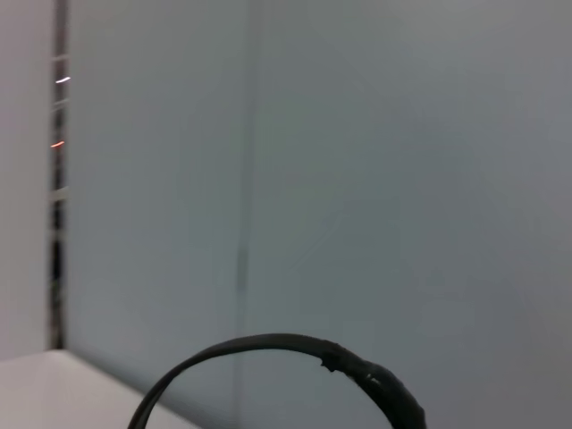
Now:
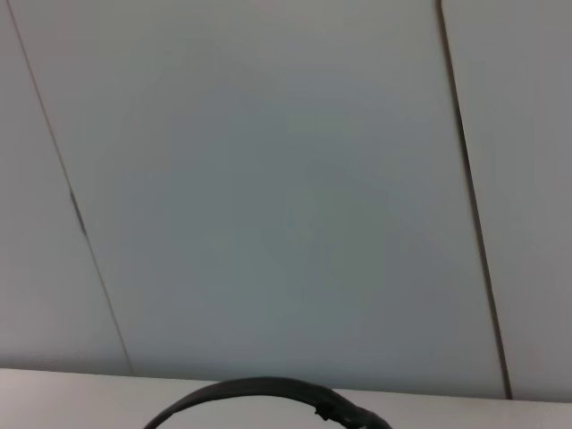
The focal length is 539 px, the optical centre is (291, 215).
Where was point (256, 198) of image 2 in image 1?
[449, 329]
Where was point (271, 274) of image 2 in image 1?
[437, 415]
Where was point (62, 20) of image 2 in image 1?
[306, 85]
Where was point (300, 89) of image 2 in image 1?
[551, 238]
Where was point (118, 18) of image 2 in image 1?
[364, 100]
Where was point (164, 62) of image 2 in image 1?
[397, 157]
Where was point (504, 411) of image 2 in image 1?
out of view
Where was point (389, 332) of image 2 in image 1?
out of view
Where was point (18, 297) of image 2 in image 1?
[167, 316]
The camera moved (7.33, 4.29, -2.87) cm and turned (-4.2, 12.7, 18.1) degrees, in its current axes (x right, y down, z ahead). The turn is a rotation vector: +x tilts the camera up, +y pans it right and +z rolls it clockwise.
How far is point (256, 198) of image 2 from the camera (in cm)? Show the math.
In image 1: (449, 329)
Lens distortion: small
Corrected for the turn = (449, 329) rotated by (4.2, -12.7, -18.1) degrees = (346, 251)
Parallax in x = 346 − 256 = 90 px
Pixels from centre = 346 − 291 = 55 px
Depth = (focal length × move right − pixels from centre × move ahead) / parallax = (539 × 7.33 − 55 × (-2.87)) / 90 = (3950.87 − (-157.85)) / 90 = 4108.72 / 90 = 45.7 cm
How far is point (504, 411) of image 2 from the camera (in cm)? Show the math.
In image 1: out of view, so can't triangulate
Depth ≈ 38.8 cm
